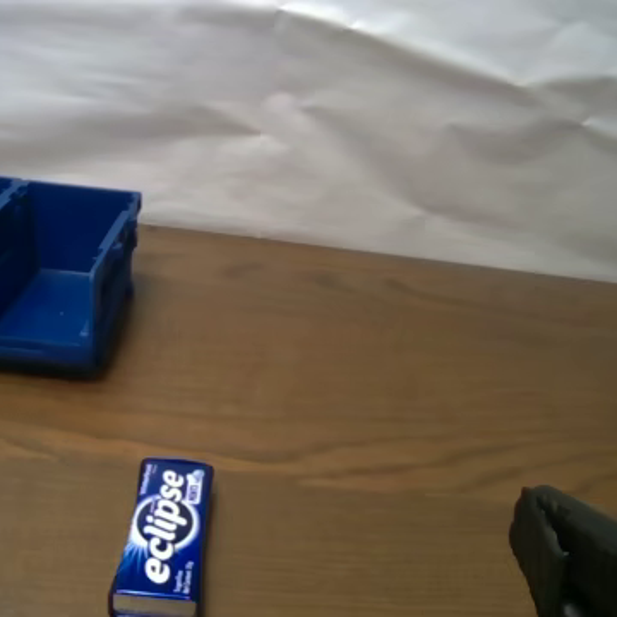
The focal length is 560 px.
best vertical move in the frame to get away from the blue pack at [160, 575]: up
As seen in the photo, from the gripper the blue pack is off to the left.
